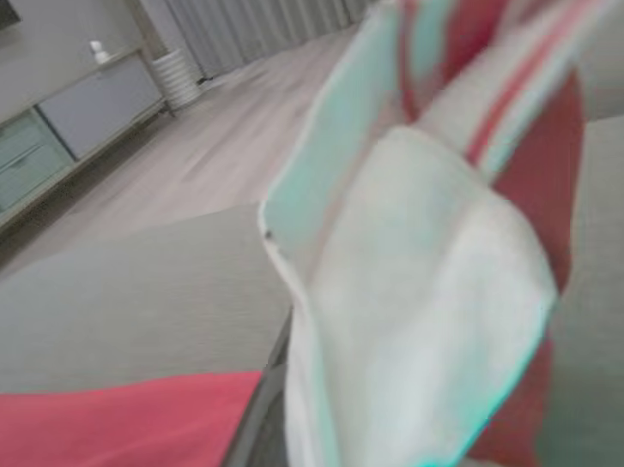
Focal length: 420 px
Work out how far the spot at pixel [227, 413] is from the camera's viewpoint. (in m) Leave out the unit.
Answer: 0.17
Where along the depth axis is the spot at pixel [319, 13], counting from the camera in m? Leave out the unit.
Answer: 3.39
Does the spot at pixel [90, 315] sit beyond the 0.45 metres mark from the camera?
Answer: No.
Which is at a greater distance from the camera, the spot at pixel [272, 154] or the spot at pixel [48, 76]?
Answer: spot at pixel [48, 76]
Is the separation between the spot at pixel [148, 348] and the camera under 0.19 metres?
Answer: No.
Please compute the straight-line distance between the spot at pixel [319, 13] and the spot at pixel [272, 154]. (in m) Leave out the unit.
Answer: 2.23
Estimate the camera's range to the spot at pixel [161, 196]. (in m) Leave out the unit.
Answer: 1.78
